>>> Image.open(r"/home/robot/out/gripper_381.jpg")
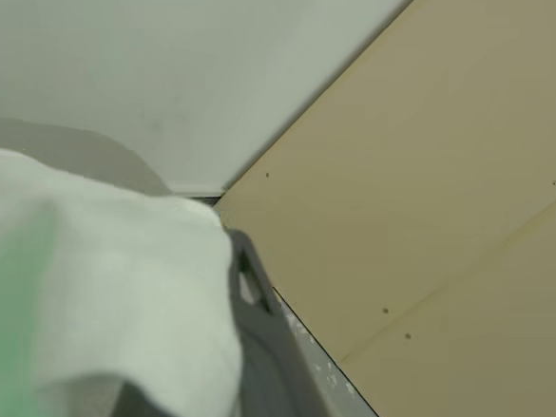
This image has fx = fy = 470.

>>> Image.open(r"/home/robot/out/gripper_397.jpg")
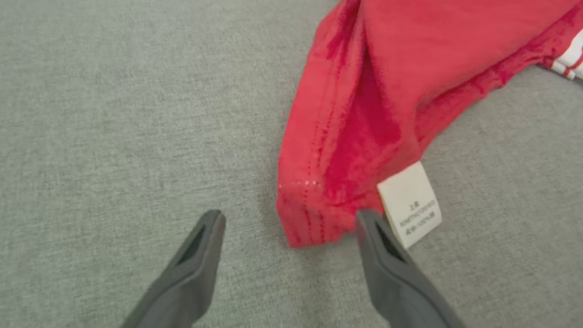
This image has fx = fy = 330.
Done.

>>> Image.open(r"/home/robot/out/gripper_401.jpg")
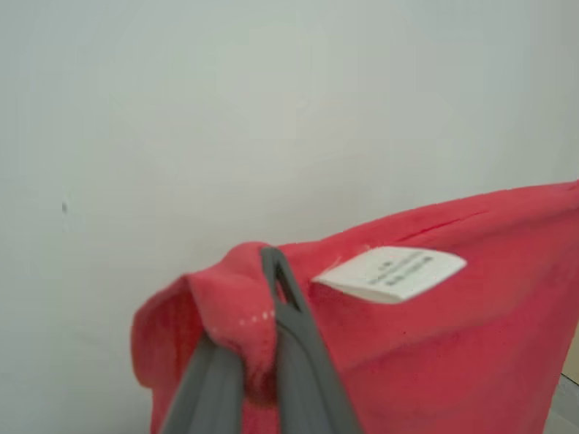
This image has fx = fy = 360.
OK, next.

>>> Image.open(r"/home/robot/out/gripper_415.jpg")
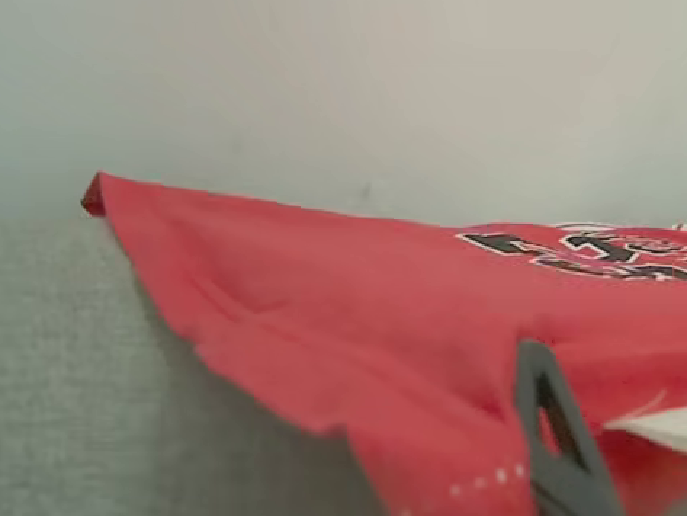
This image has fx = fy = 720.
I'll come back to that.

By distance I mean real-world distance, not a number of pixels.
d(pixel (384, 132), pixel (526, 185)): 12.4 centimetres
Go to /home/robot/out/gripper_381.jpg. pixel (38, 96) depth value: 60.2 centimetres
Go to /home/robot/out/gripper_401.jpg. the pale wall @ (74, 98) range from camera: 24.8 centimetres
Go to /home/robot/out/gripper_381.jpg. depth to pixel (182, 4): 66.4 centimetres
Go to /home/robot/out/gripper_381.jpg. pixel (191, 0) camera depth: 67.0 centimetres
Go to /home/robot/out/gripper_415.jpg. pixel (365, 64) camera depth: 42.5 centimetres
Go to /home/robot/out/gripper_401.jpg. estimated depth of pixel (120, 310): 36.2 centimetres
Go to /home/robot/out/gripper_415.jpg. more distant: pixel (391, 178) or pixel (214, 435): pixel (391, 178)
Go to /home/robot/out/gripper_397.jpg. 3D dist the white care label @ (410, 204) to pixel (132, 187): 11.7 centimetres
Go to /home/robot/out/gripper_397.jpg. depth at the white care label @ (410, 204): 14.2 centimetres
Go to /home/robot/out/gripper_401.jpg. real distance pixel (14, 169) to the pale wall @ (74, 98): 7.2 centimetres
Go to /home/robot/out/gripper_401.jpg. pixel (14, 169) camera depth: 25.0 centimetres
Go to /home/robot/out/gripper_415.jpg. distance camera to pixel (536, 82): 46.2 centimetres
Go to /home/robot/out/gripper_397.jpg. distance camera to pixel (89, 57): 18.2 centimetres
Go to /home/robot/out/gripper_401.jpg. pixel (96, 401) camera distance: 39.8 centimetres
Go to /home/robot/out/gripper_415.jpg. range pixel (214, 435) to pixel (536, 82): 36.0 centimetres
